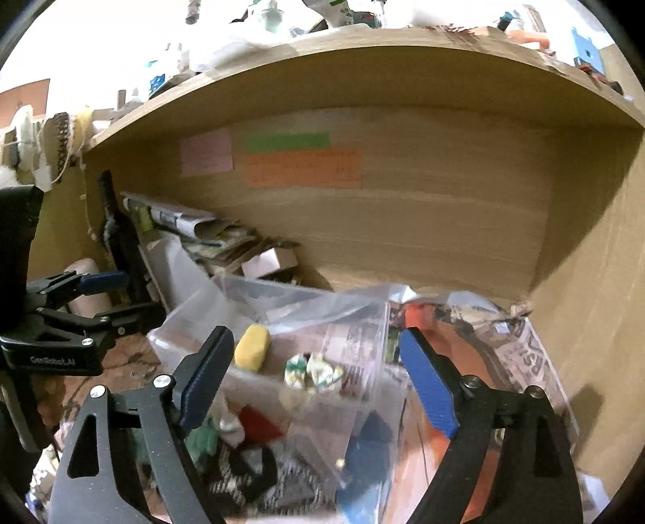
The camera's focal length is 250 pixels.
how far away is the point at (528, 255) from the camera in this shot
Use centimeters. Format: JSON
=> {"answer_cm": 29.8}
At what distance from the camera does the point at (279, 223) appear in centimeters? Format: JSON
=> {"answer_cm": 44.5}
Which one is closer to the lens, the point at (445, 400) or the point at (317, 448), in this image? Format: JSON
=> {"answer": "point at (445, 400)"}
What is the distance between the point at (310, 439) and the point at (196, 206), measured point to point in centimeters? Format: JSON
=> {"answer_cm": 49.7}
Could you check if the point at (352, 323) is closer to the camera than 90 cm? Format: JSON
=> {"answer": true}
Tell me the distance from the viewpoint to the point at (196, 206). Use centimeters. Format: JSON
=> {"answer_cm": 49.7}
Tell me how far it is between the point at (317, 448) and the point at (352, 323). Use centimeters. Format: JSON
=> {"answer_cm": 21.0}
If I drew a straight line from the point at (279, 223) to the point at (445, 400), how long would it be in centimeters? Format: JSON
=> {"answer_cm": 41.4}
